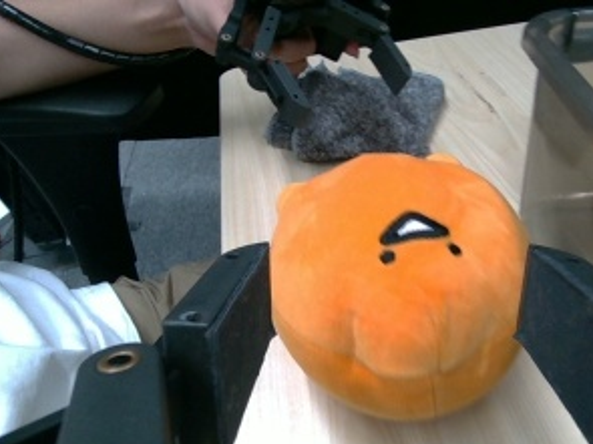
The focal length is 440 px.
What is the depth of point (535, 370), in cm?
23.4
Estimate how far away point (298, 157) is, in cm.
37.6
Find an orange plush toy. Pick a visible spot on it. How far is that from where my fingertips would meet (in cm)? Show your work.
Where the fingertips would meet: pixel (388, 266), depth ≈ 11.2 cm
Orange plush toy: pixel (399, 244), depth ≈ 16.8 cm
Forward = object depth − fingertip depth = 16.8 − 11.2 = 5.6 cm
Right of the fingertips ≈ 0.9 cm
Down from the fingertips ≈ -0.5 cm
Distance = √(forward² + right² + down²) = √(5.6² + 0.9² + (-0.5)²) = 5.7 cm
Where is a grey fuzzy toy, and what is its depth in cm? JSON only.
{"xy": [364, 121], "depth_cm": 35.9}
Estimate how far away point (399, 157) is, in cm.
21.2
